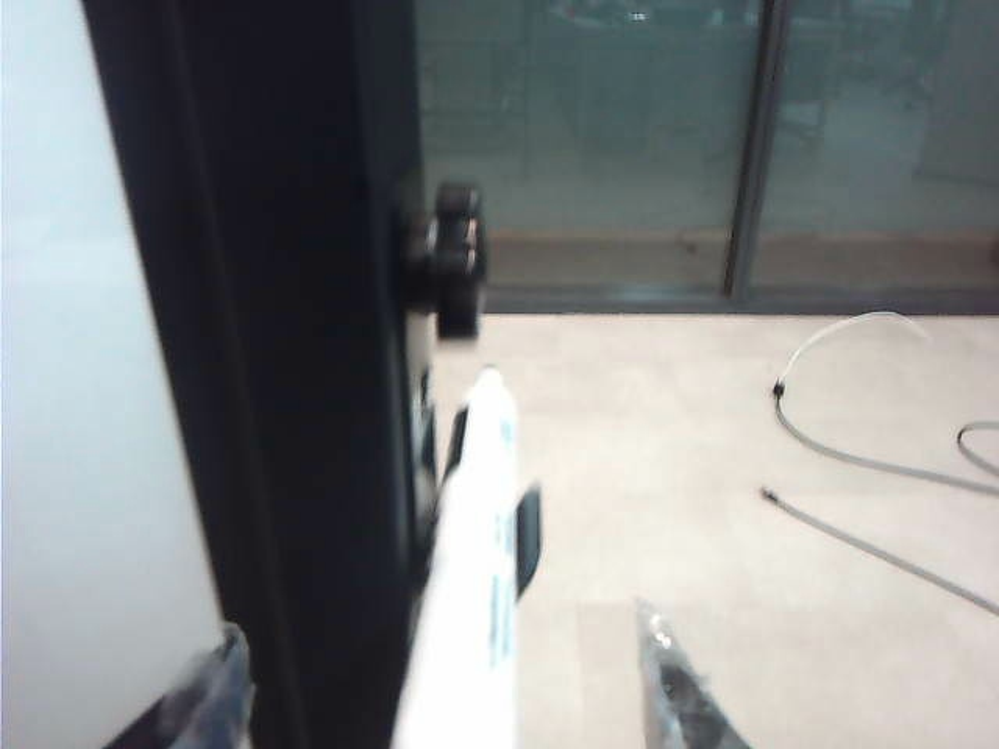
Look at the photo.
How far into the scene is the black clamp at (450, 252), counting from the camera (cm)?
9.2
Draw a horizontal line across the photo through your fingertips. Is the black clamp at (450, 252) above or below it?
above
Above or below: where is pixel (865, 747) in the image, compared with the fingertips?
below
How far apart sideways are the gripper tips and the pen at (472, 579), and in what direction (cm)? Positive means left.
-0.3
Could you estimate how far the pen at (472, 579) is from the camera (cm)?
10.7
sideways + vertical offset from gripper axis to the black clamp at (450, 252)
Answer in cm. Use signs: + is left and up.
(-0.1, 4.7)
